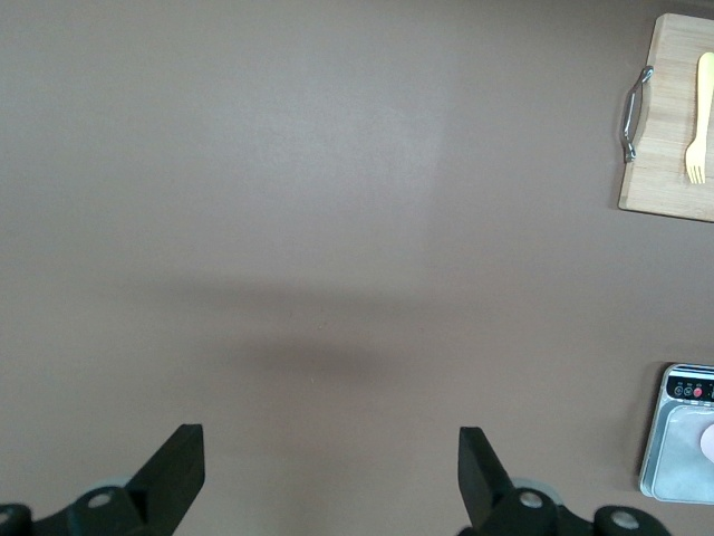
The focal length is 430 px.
Query: Distance of the surface at [329, 493] from camera < 30 cm? Yes or no?
Result: no
Query: How far does the surface at [472, 91] lie from the point of view of this shot in centimetres? Number only.
Result: 53.0
Query: Checking: how far is the surface at [638, 361] from the surface at [472, 91] in centimetres? Number only.
Result: 44.0
Query: Less than 20 cm from the camera: is that where the surface at [417, 54] is? Yes or no?
Result: no
Query: How long would a straight line from the surface at [417, 54] to the surface at [138, 498] be in centimetres? Number only.
Result: 53.3
Query: What's the additional depth of the surface at [588, 229] compared with the surface at [138, 498] in centimetres? Number only.
Result: 45.8
Query: From the camera, how far is the surface at [143, 309] in centimetres? Number only.
Result: 53.9
Query: Estimate the camera's range to the surface at [638, 361]. (in centimetres) Number only.
Result: 60.8
